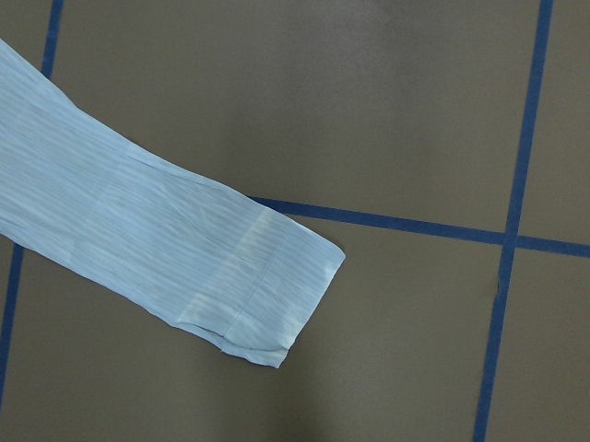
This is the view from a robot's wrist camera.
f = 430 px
Along the camera's viewing axis, the point at <142, 39> is 35.4 centimeters out.
The point at <382, 181> sits 34.5 centimeters from the camera.
A string stretched from the point at <316, 17> to the point at <361, 103> would measure 7.9 centimeters.
From the viewpoint of this photo, the point at <361, 103> is 34.5 centimeters away.
